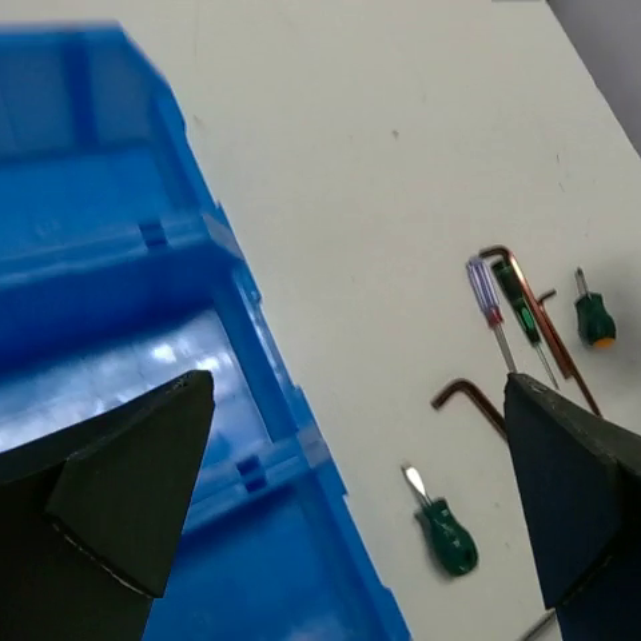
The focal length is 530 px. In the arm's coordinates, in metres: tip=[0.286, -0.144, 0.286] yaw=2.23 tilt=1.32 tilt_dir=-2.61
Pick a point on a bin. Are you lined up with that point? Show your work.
Bin: pixel (92, 267)
Going straight down, the gripper lands at: (238, 462)
Offset right in the image ~ -0.092 m
Offset up in the image ~ 0.099 m
Image right, in the arm's axes = (cos(yaw), sin(yaw)) = (cos(2.23), sin(2.23)) = (-0.612, 0.790)
Image up, in the arm's axes = (-sin(yaw), cos(yaw)) = (-0.790, -0.612)
Move = offset right * image right + offset up * image up = -0.092 * (-0.612, 0.790) + 0.099 * (-0.790, -0.612) = (-0.022, -0.133) m
Goal = tip + move = (0.286, -0.144) + (-0.022, -0.133) = (0.264, -0.277) m
Distance to move = sqrt((-0.022)**2 + (-0.133)**2) = 0.135 m
Lined up (within 0.02 m)? 0.135 >= 0.02, so no
